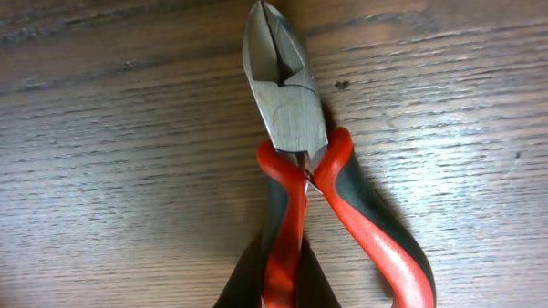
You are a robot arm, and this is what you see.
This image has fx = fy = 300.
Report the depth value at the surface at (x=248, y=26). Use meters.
0.061 m
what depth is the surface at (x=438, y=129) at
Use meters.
0.072 m
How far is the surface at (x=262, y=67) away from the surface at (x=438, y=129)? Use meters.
0.046 m
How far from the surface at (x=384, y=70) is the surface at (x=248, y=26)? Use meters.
0.031 m
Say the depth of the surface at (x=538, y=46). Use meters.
0.061 m
